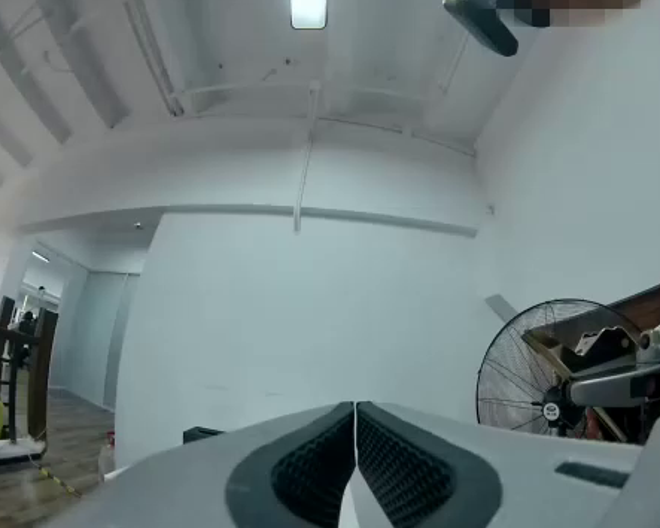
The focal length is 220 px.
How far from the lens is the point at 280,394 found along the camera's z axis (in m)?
1.032

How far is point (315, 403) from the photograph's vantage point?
101.5 cm

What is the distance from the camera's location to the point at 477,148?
1724 millimetres

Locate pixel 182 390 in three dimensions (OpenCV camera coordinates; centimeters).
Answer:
(-83.6, 67.1, 101.9)

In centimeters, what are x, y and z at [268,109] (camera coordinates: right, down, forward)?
(-58.8, -146.6, 193.6)

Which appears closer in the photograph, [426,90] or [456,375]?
[456,375]

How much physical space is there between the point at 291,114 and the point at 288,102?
0.397 feet

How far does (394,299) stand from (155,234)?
169.9 cm

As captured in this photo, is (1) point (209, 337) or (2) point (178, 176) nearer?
(1) point (209, 337)

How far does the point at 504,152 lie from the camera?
4.460ft

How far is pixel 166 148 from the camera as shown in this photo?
1.771 meters

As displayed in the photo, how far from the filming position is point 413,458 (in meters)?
0.059

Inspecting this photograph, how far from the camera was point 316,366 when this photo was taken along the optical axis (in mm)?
1098

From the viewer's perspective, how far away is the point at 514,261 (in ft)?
3.873

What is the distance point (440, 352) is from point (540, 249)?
33.28 inches

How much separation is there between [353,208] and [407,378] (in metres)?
1.089

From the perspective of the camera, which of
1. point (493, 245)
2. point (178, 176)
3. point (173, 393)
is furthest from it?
point (178, 176)

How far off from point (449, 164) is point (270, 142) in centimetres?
147.9

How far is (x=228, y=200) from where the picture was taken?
147.1 cm

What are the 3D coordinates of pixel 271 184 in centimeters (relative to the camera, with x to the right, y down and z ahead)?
(-40.6, -56.0, 154.2)

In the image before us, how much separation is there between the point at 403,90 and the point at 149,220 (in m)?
2.299

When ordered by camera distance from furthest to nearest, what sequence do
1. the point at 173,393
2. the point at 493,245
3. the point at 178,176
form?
the point at 178,176
the point at 493,245
the point at 173,393

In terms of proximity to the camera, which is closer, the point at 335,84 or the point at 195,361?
the point at 195,361
